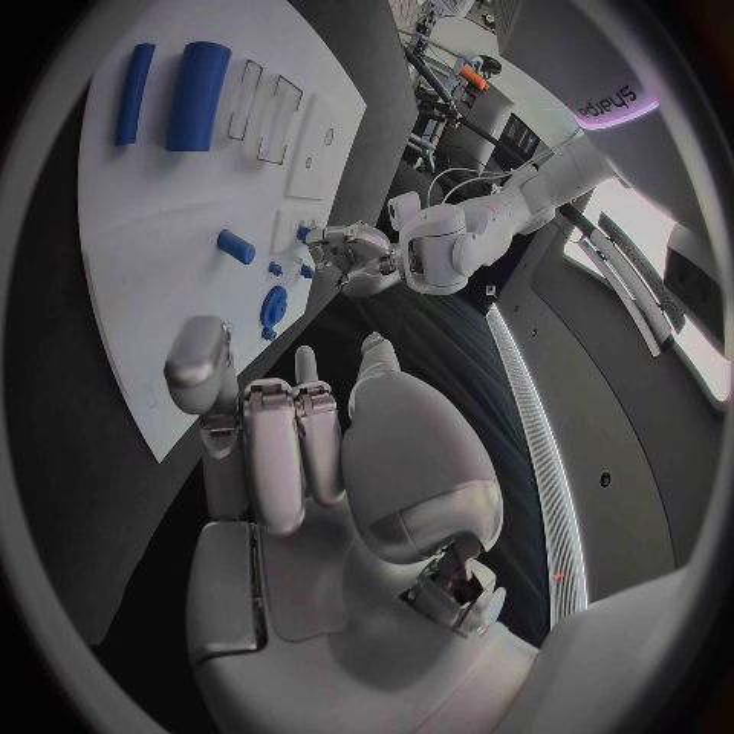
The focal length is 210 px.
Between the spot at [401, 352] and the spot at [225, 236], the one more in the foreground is the spot at [225, 236].
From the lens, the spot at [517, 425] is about 61.4 inches away.
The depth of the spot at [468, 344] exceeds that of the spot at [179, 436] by 69.3 inches.
